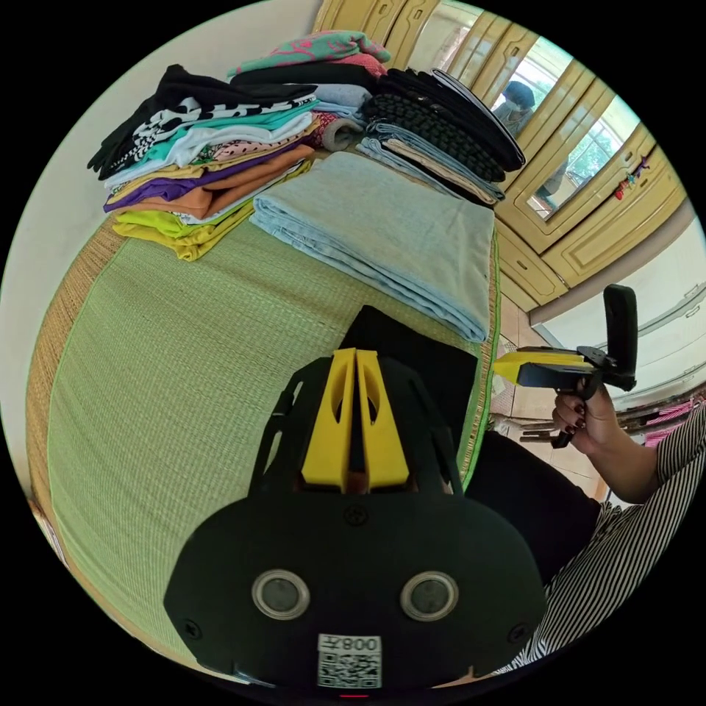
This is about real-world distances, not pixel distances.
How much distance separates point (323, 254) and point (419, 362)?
0.250 metres

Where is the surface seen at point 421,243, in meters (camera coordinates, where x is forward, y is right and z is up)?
(0.354, 0.129, 0.228)

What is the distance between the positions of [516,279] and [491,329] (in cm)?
144.1

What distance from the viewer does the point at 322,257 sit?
0.343 m

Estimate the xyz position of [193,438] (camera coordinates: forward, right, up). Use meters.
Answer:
(0.240, -0.244, -0.118)

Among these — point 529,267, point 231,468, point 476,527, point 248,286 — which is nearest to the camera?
point 476,527

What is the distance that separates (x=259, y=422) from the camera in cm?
26.7

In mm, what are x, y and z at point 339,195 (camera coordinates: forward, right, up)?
(324, -30, 318)

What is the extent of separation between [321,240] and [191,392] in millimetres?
325

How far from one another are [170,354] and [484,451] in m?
0.565

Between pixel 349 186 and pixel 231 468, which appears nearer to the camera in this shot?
pixel 231 468

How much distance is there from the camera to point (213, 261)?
31.2 cm

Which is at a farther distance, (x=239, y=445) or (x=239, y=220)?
(x=239, y=220)

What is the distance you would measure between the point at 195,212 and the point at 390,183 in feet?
1.395

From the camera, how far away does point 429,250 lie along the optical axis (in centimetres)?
35.4

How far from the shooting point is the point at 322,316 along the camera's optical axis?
0.323 metres

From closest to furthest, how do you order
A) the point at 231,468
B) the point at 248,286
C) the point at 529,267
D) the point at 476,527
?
the point at 476,527
the point at 231,468
the point at 248,286
the point at 529,267

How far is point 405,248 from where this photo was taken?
33.6 centimetres

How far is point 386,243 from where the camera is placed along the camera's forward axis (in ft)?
1.072

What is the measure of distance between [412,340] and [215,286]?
356mm

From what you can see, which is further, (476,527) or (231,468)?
(231,468)

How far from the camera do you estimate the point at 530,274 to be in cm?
114.7

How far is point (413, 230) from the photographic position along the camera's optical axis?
1.182 feet
